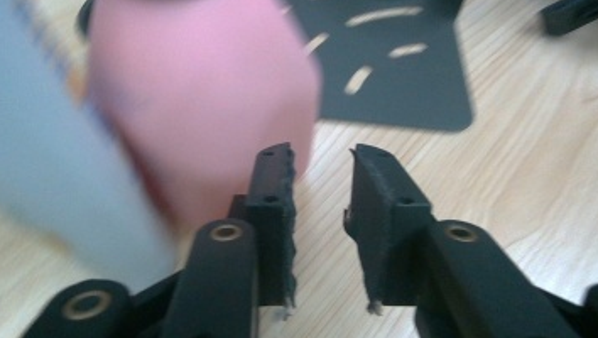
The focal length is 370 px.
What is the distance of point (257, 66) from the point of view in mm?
109

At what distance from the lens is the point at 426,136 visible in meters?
0.20

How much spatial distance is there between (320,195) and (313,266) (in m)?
0.04

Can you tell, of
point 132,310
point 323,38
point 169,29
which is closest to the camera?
point 132,310

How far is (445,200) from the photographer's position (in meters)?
0.18

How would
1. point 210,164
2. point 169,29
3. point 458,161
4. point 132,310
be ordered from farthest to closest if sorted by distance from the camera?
point 458,161 → point 210,164 → point 169,29 → point 132,310

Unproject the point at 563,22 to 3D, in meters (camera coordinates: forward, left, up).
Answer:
(0.238, -0.171, 0.094)

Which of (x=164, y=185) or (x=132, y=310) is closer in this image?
(x=132, y=310)

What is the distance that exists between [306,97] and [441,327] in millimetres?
85

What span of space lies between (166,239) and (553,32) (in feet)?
0.90

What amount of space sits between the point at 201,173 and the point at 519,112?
7.53 inches

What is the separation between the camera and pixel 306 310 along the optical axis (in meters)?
0.15

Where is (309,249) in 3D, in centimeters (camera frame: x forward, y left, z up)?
(16.7, -0.5, -3.6)

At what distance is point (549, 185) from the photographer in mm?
190

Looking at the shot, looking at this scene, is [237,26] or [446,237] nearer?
[446,237]

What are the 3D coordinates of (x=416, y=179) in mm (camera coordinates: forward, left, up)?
(189, -60, -6)

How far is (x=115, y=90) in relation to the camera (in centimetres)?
10.2

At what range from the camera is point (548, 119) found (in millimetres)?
215

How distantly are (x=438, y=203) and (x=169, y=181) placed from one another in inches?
5.01

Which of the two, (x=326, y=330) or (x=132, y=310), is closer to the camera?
(x=132, y=310)

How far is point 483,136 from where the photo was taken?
0.21 metres

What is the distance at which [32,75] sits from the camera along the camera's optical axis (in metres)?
0.07

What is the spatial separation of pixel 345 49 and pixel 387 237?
18.6 centimetres
